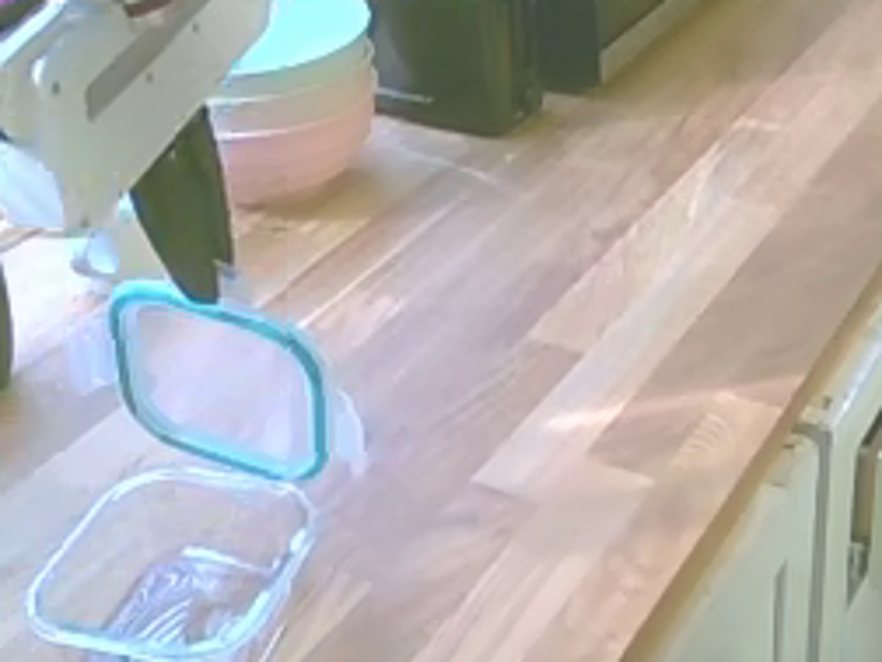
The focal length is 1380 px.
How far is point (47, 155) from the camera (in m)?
0.531
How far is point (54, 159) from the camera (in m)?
0.534
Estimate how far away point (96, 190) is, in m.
0.560
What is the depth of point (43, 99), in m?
0.526
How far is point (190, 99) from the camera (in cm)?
62.7
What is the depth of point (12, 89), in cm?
52.4
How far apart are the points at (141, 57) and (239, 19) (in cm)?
8.3
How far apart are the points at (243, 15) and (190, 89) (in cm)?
6.0
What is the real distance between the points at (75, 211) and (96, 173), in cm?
2.0
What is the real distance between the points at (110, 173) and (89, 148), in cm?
1.8
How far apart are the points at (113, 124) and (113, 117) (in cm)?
0.3
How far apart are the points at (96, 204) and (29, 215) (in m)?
0.027
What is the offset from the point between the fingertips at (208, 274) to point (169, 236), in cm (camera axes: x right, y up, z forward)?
-1.2, 2.1, -3.0
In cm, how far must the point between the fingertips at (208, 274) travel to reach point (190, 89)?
10.6
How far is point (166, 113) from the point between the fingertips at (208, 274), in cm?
10.9
